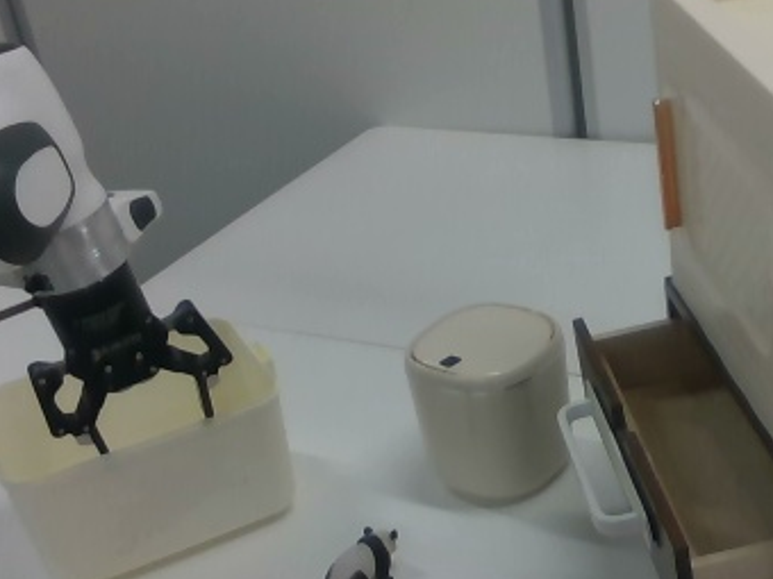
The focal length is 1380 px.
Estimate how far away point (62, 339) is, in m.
1.091
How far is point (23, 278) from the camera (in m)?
1.050
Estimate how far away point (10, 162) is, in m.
0.925
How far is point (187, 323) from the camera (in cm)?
113.1
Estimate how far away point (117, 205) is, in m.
1.070
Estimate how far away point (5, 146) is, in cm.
93.2
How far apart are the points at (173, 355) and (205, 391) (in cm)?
4.2
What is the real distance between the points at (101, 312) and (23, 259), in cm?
12.2
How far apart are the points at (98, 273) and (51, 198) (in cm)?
10.1
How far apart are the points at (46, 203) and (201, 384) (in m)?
0.246
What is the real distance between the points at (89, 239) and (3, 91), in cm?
12.5
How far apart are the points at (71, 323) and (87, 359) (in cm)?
4.7
